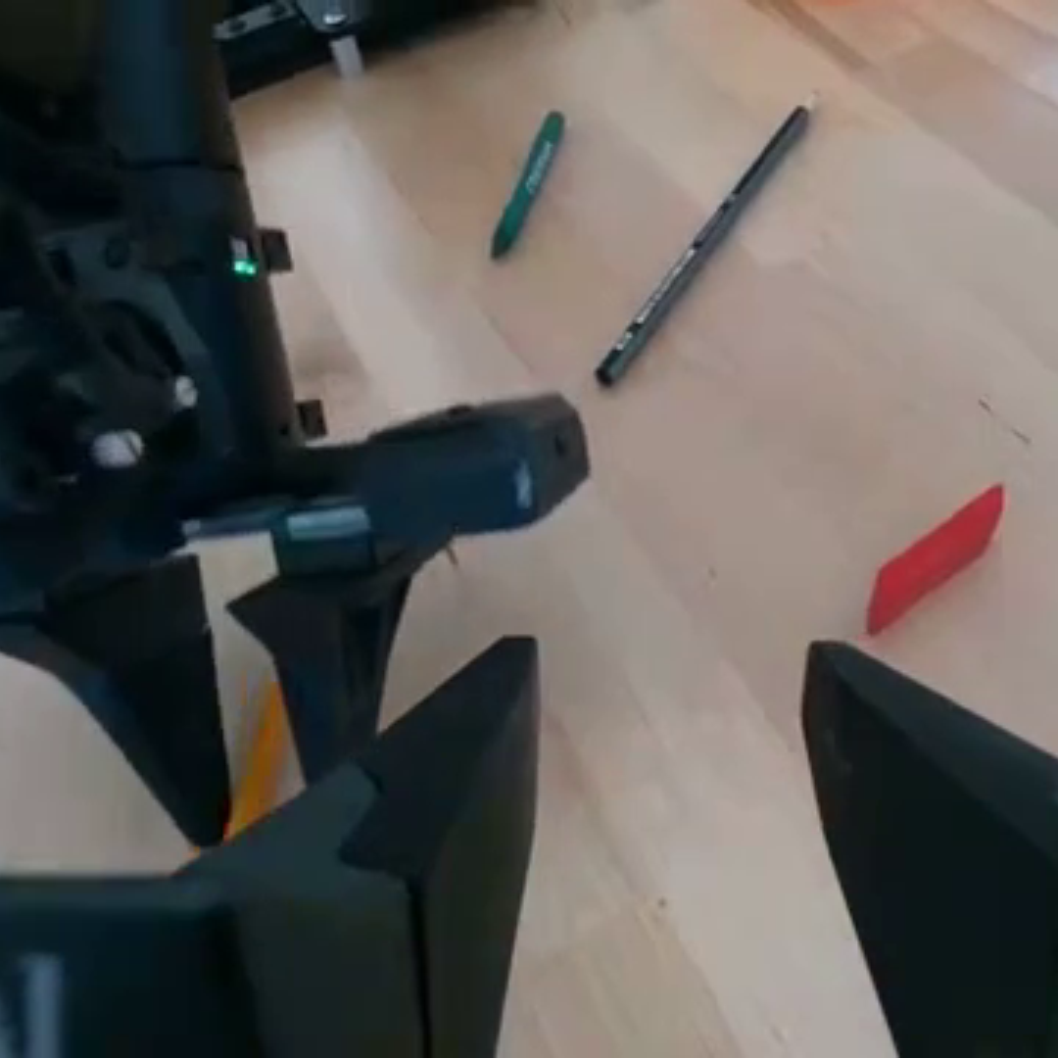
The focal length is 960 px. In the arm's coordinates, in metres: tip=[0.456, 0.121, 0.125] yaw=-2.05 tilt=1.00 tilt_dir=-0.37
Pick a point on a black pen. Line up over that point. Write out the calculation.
Black pen: pixel (712, 236)
Where the gripper would land: (721, 949)
Offset right in the image ≈ 0.018 m
Offset up in the image ≈ 0.238 m
Image right, in the arm's axes = (cos(yaw), sin(yaw)) = (cos(-2.05), sin(-2.05)) = (-0.461, -0.887)
Image up, in the arm's axes = (-sin(yaw), cos(yaw)) = (0.887, -0.461)
Move = offset right · image right + offset up · image up = 0.018 · (-0.461, -0.887) + 0.238 · (0.887, -0.461) = (0.203, -0.126) m
Target = tip + move = (0.456, 0.121) + (0.203, -0.126) = (0.659, -0.005) m
Length of the move = √(0.203² + (-0.126)²) = 0.239 m
Already lined up (within 0.02 m)? 0.239 ≥ 0.02, so no
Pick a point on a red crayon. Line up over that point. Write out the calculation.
Red crayon: pixel (938, 553)
Where the gripper would land: (721, 949)
Offset right in the image ≈ 0.065 m
Offset up in the image ≈ 0.091 m
Image right, in the arm's axes = (cos(yaw), sin(yaw)) = (cos(-2.05), sin(-2.05)) = (-0.461, -0.887)
Image up, in the arm's axes = (-sin(yaw), cos(yaw)) = (0.887, -0.461)
Move = offset right · image right + offset up · image up = 0.065 · (-0.461, -0.887) + 0.091 · (0.887, -0.461) = (0.051, -0.100) m
Target = tip + move = (0.456, 0.121) + (0.051, -0.100) = (0.507, 0.021) m
Length of the move = √(0.051² + (-0.100)²) = 0.112 m
Already lined up (within 0.02 m)? 0.112 ≥ 0.02, so no
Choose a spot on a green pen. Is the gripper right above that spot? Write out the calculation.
Green pen: pixel (527, 180)
Where the gripper would land: (721, 949)
Offset right in the image ≈ -0.050 m
Offset up in the image ≈ 0.278 m
Image right, in the arm's axes = (cos(yaw), sin(yaw)) = (cos(-2.05), sin(-2.05)) = (-0.461, -0.887)
Image up, in the arm's axes = (-sin(yaw), cos(yaw)) = (0.887, -0.461)
Move = offset right · image right + offset up · image up = -0.050 · (-0.461, -0.887) + 0.278 · (0.887, -0.461) = (0.270, -0.084) m
Target = tip + move = (0.456, 0.121) + (0.270, -0.084) = (0.726, 0.037) m
Length of the move = √(0.270² + (-0.084)²) = 0.283 m
Lined up (within 0.02 m)? 0.283 ≥ 0.02, so no
